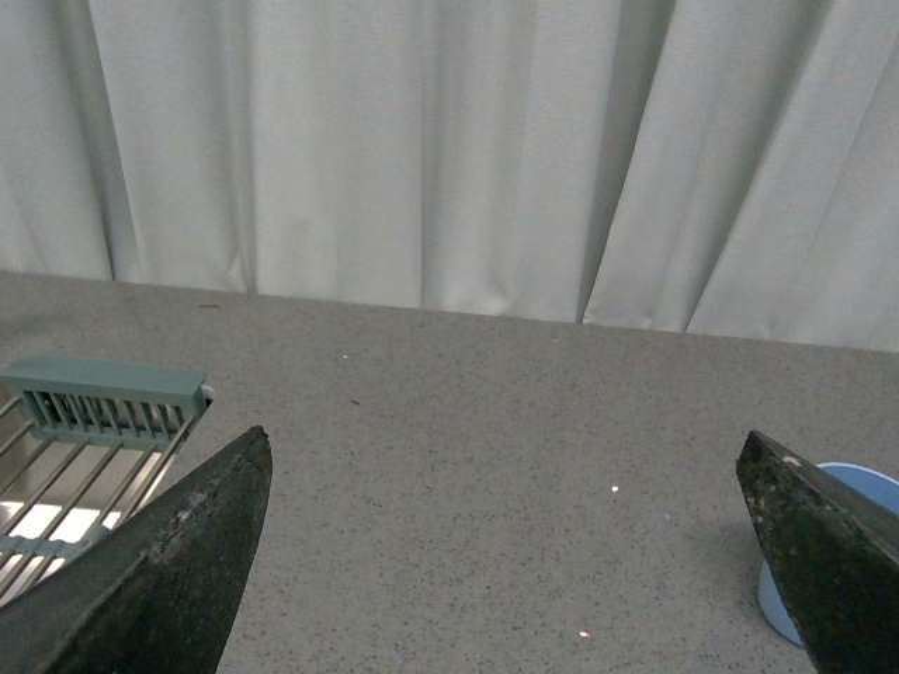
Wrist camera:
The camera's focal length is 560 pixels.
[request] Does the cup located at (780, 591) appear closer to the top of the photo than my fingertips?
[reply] no
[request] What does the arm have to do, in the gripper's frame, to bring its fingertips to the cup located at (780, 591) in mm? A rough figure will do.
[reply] 43 mm right, 12 mm down, 22 mm back
